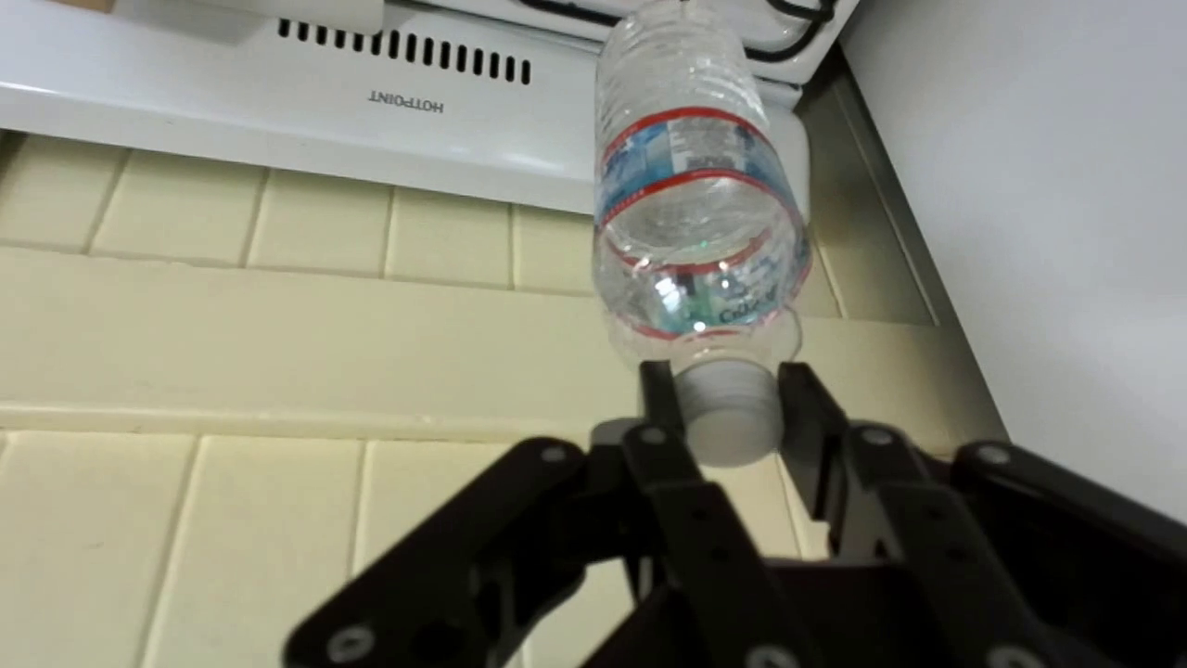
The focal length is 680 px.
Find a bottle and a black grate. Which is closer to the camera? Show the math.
Bottle: at (702, 258), depth ≈ 18.3 cm
Black grate: at (393, 44), depth ≈ 44.4 cm
Compare the depths: 18.3 < 44.4
Closer to the camera: bottle
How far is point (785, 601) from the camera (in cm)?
7.7
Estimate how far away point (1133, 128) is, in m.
0.35
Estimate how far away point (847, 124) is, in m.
0.62
